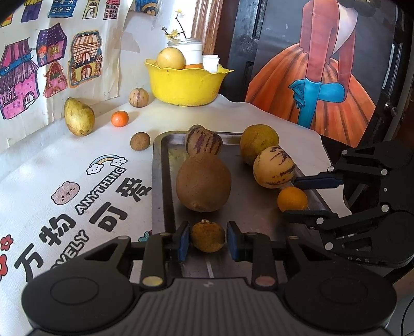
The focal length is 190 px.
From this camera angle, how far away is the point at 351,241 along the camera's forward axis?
4.34 inches

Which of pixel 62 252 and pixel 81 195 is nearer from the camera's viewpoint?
pixel 62 252

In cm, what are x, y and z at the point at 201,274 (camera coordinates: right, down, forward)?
(-0.6, 7.6, 14.0)

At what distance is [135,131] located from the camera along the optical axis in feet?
0.994

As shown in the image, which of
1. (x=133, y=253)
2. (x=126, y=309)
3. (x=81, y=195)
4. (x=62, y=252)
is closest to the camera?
(x=126, y=309)

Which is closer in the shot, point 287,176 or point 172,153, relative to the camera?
point 287,176

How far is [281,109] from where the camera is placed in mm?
715

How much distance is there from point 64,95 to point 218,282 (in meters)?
0.348

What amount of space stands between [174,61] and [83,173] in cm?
26.7

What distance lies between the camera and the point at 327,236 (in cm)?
13.5

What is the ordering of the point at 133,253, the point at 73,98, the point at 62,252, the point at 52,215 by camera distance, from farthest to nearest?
1. the point at 73,98
2. the point at 52,215
3. the point at 62,252
4. the point at 133,253

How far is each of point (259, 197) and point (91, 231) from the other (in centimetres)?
18.7

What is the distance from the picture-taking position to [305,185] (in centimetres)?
19.5

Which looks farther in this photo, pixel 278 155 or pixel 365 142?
pixel 365 142

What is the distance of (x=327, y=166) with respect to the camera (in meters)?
0.325

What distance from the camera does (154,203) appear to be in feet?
0.574

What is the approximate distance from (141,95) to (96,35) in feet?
0.586

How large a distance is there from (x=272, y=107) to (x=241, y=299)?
791mm

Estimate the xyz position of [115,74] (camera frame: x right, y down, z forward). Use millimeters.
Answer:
(-200, -225, 329)

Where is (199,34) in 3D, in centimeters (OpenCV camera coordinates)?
(-2.6, -40.9, 42.6)

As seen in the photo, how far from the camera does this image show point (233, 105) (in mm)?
492

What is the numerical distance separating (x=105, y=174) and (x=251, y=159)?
191mm

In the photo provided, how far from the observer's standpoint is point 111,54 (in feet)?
0.954
